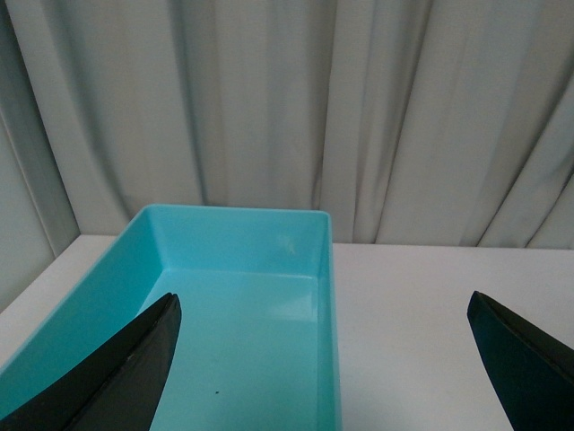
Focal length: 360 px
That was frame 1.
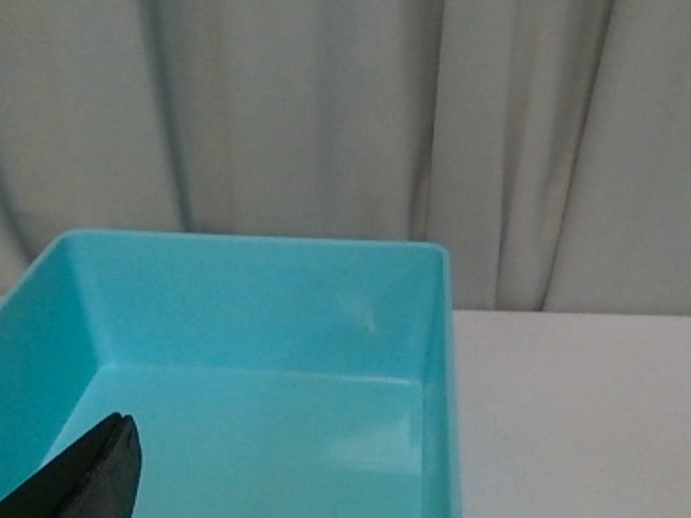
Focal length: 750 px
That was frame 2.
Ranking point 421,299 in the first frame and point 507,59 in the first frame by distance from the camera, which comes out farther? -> That would be point 421,299 in the first frame.
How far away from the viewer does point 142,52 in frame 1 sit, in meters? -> Somewhere near 0.402 m.
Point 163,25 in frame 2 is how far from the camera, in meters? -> 0.457 m.
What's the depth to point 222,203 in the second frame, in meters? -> Roughly 0.522 m from the viewpoint.
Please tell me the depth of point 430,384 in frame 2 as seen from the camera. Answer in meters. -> About 0.444 m.
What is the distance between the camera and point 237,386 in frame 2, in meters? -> Close to 0.490 m.
